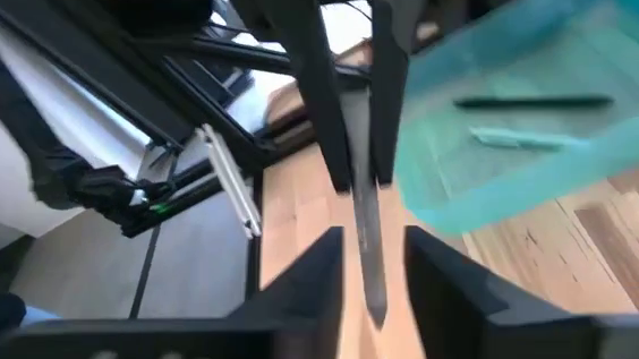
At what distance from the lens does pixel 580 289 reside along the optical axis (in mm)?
248

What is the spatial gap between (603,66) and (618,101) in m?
0.048

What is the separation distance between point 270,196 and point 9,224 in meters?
3.656

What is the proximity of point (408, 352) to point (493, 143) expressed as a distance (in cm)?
21.1

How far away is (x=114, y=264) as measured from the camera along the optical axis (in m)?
2.324

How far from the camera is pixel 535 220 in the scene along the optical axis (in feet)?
0.954

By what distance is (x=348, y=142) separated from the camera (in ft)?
0.363

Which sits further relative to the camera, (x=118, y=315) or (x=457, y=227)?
(x=118, y=315)

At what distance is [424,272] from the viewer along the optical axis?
3.29 inches

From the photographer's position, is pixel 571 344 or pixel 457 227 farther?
pixel 457 227

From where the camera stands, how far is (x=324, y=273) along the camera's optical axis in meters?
0.075

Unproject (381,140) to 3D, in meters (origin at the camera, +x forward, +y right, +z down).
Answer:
(0.105, 0.018, -0.011)

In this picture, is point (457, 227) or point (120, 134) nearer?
point (457, 227)

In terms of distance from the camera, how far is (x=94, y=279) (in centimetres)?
236.0

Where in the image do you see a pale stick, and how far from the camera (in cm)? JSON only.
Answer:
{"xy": [517, 139], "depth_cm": 33.8}

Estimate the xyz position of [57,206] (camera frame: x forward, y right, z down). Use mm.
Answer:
(560, -385, 40)

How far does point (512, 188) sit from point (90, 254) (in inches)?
115.42

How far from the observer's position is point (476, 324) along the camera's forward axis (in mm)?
60

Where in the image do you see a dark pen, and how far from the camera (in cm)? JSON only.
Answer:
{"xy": [534, 104], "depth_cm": 34.6}
